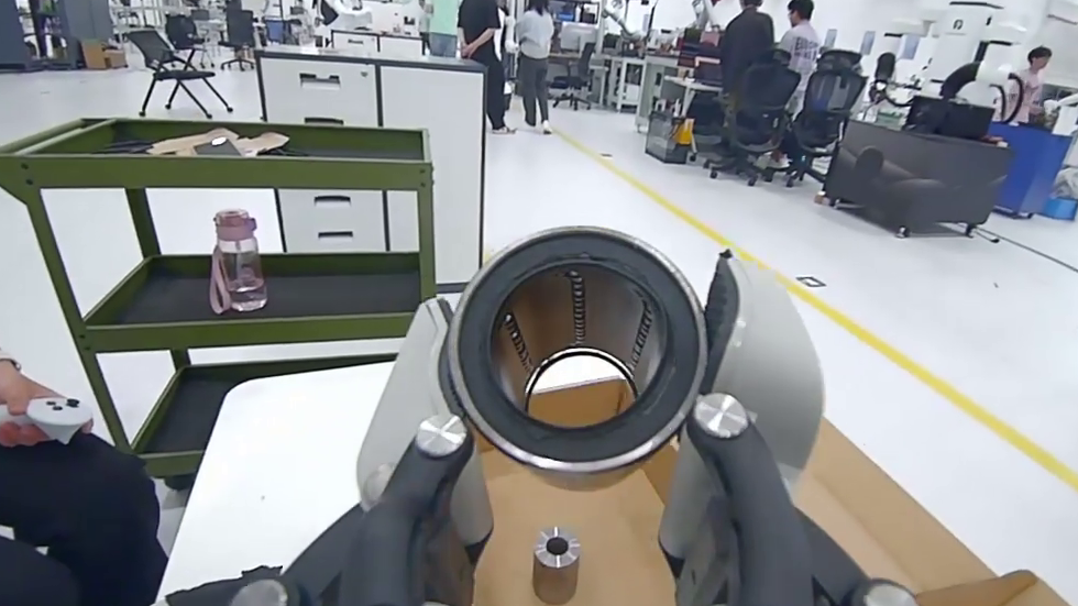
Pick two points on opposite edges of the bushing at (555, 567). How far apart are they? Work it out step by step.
Real size ≈ 6.1 cm
Endpoints: (553, 605), (559, 528)
Size in pixels = √((559 − 553)² + (605 − 528)²) = 77 px
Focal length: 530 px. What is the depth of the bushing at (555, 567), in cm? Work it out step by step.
Depth = focal length × real size / size in pixels = 530 × 6.1 / 77 = 42.0 cm
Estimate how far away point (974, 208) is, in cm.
304.1
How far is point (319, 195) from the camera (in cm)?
180.5
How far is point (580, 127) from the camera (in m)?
5.011
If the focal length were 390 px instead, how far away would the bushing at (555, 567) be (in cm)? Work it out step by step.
Depth = focal length × real size / size in pixels = 390 × 6.1 / 77 = 30.9 cm
